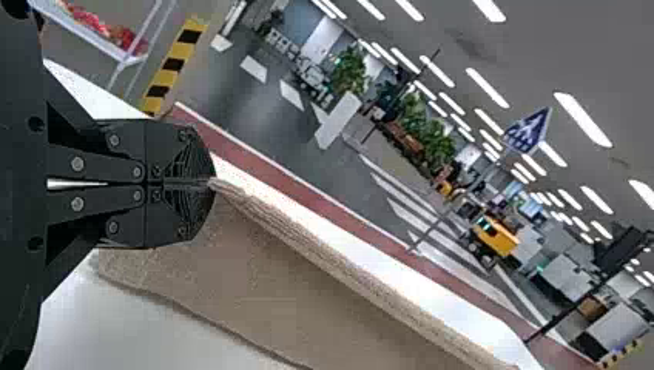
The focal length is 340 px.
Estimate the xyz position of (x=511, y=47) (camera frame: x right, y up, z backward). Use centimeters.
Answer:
(238.1, 176.9, -428.4)

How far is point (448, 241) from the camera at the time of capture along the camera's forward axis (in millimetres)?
5572

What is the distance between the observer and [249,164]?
282.7cm

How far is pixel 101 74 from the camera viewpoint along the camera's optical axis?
1831mm

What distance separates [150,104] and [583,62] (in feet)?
13.305

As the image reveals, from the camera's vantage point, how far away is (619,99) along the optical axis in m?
3.540

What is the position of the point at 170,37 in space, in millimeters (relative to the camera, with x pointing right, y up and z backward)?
(-856, 798, -1811)

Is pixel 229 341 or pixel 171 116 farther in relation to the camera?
pixel 171 116

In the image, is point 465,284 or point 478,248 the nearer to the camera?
point 465,284

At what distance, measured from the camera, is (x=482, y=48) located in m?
5.012

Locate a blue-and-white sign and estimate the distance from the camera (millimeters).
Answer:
(529, 133), 3162 millimeters

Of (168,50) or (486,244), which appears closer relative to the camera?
(168,50)

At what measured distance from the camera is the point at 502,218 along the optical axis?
819.0 cm

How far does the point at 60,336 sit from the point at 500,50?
17.823 ft

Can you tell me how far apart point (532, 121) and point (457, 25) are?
2473 mm

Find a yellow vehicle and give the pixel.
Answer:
[495, 233]

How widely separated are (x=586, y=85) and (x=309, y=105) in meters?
5.262

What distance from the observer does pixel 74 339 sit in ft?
0.762

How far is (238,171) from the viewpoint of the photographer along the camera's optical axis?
58.4cm
